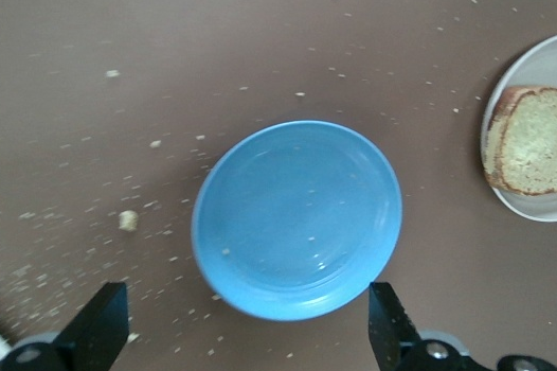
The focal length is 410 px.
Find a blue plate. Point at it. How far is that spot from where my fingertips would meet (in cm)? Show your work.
Where the fingertips would meet: at (250, 291), depth ≈ 16.4 cm
Blue plate: at (297, 221), depth ≈ 39.7 cm
Forward = object depth - fingertip depth = 39.7 - 16.4 = 23.3 cm
Right of the fingertips ≈ 3.1 cm
Down from the fingertips ≈ 2.0 cm
Distance = sqrt(forward^2 + right^2 + down^2) = sqrt(23.3^2 + 3.1^2 + 2.0^2) = 23.6 cm
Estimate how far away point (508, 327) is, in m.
0.484
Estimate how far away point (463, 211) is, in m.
0.439
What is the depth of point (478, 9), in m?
0.393
